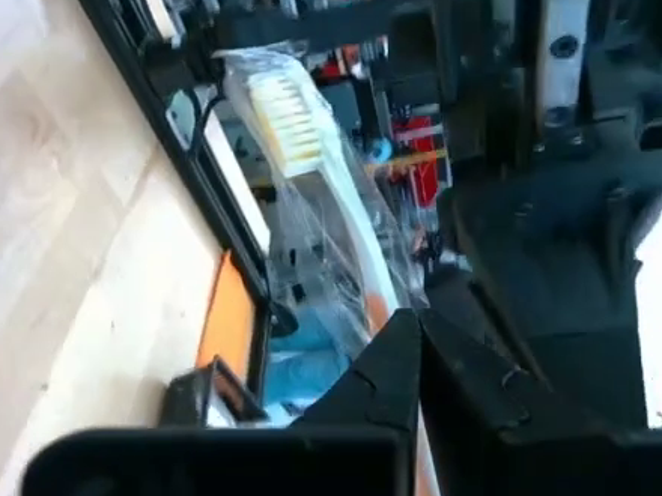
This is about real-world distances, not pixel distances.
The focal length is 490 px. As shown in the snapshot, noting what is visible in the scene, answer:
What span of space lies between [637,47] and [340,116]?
2.10 meters

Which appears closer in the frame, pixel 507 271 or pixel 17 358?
pixel 507 271

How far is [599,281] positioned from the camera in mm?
122

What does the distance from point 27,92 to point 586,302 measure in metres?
0.39

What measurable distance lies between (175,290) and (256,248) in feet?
0.76

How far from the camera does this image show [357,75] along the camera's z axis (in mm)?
2060

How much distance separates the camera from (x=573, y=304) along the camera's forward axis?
0.12m

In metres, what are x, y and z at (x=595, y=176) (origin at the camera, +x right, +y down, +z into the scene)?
(0.070, -0.019, 0.123)

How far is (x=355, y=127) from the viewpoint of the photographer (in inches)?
86.02

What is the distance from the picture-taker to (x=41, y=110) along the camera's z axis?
0.37 meters

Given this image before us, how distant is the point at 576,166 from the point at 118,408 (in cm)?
38.8

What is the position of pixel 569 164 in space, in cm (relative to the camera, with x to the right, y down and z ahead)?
(6.4, -2.2, 12.4)

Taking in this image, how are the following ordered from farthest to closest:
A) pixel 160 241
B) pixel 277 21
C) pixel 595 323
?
pixel 160 241, pixel 277 21, pixel 595 323

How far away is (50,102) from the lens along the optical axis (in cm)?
38.5

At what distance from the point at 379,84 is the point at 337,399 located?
218.6 cm

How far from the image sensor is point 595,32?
115 mm

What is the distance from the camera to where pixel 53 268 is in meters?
0.36

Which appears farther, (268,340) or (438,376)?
(268,340)

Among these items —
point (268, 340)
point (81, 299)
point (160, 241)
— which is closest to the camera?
point (81, 299)

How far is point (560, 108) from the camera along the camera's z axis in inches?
4.75

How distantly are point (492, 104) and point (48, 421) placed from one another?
33.8 centimetres

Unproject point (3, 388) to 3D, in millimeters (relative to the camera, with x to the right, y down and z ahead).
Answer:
(-192, 83, 300)

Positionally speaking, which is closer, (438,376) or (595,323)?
(438,376)
